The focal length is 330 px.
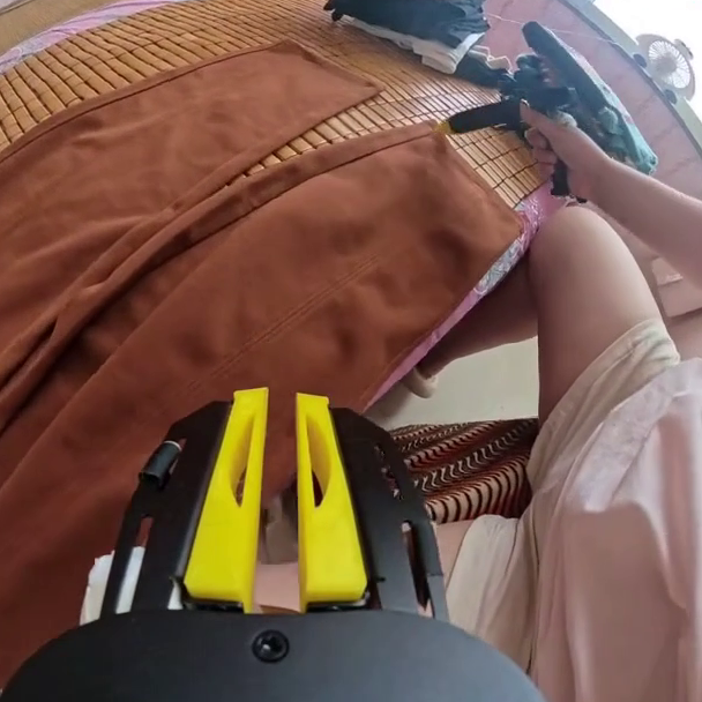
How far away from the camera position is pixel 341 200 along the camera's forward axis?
34.5 cm

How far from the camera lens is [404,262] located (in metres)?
0.354

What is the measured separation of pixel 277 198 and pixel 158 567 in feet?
1.147

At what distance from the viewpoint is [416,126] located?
1.491 feet

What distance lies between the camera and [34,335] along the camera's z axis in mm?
202

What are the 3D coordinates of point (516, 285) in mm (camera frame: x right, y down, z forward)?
(309, -124, 568)

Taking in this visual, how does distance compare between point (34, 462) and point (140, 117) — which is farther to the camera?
point (140, 117)

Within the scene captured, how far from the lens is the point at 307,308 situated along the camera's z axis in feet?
0.970

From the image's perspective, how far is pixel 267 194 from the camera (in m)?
0.325

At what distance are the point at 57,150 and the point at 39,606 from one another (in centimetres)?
55.4

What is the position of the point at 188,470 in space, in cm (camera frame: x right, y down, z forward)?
(-4.3, 3.2, 7.5)

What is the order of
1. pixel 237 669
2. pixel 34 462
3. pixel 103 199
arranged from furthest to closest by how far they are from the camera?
pixel 103 199, pixel 34 462, pixel 237 669

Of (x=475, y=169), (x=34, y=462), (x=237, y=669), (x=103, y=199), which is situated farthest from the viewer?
(x=475, y=169)

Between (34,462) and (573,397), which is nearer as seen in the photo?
(34,462)

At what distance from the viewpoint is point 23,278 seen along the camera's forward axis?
0.690 feet

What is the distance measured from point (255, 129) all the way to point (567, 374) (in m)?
0.514

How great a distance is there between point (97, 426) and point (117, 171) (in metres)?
0.296

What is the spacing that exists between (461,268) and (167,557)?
413 millimetres

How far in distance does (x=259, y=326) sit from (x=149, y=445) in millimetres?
141

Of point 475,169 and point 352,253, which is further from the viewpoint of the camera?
point 475,169

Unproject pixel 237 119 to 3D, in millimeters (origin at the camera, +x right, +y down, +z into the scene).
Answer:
(-134, -318, 361)

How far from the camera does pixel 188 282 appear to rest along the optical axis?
267 millimetres

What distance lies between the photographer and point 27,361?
0.195 metres
